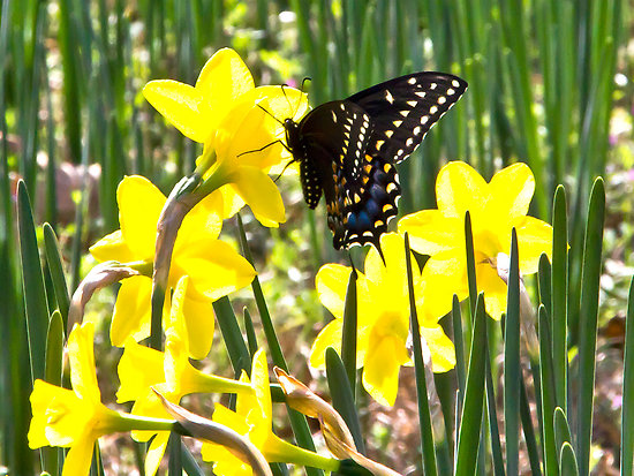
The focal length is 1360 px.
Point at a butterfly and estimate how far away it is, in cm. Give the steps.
Position in the image: (367, 150)
Endpoints: (314, 208), (427, 72)
Size in pixels = √((427 - 314)² + (208 - 72)²) = 177 px
Physical size ≈ 8.2 cm
Depth = focal length · physical size / size in pixels = 1360 · 8.2 / 177 = 63.0 cm
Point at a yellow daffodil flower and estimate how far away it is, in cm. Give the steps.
Position in the image: (165, 378)
Endpoints: (146, 475), (186, 277)
Size in pixels = √((186 - 146)² + (475 - 277)²) = 202 px
Physical size ≈ 6.5 cm
Depth = focal length · physical size / size in pixels = 1360 · 6.5 / 202 = 43.8 cm
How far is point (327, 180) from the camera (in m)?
0.635
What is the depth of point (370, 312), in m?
0.504
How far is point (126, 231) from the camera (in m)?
0.478
